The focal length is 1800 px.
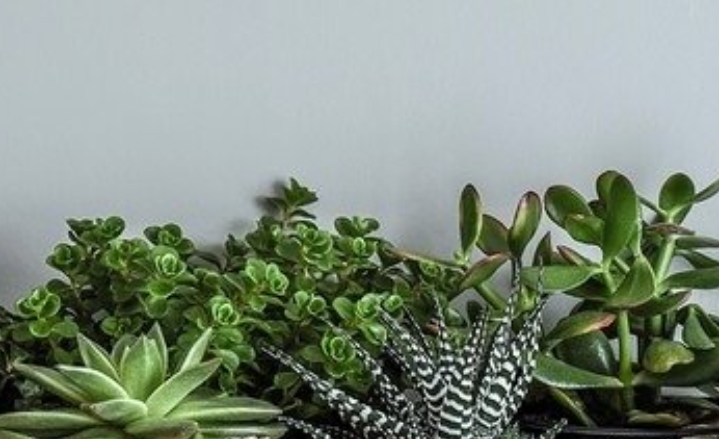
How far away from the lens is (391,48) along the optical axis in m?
1.39

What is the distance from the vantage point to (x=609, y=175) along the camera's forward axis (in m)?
1.25

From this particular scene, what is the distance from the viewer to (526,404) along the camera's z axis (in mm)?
1277

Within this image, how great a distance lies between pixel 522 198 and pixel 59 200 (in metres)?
0.36

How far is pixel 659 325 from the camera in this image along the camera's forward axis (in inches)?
50.4

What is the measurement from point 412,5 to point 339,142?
119 mm

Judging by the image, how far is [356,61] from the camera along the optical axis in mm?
1391

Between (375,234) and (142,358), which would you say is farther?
(375,234)

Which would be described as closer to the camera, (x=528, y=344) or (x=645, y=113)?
(x=528, y=344)

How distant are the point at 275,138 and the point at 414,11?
144 mm

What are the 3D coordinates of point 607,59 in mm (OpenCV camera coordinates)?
(191, -123, 1386)

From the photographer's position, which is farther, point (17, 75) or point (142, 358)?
point (17, 75)

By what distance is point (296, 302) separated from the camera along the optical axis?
120 centimetres

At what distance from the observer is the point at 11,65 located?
1401 mm

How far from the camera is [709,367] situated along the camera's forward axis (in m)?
1.24

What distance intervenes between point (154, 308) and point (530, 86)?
37 centimetres

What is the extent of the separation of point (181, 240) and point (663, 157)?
1.25ft

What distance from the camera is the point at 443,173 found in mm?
1383

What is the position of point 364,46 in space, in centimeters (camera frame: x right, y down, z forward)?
(0, -13, 139)

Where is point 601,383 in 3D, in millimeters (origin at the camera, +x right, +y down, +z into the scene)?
(164, 111, 1217)

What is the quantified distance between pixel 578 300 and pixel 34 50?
457 mm
